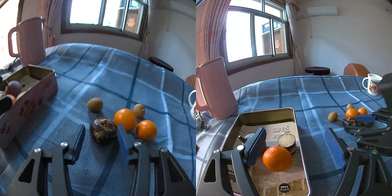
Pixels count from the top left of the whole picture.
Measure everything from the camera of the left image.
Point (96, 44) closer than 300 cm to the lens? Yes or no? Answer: Yes
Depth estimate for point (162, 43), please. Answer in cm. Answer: 158.4
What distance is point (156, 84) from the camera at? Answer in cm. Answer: 26.4
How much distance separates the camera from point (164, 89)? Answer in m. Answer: 0.255
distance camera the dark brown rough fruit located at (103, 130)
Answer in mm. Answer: 114
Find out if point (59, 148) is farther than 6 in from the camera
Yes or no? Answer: No
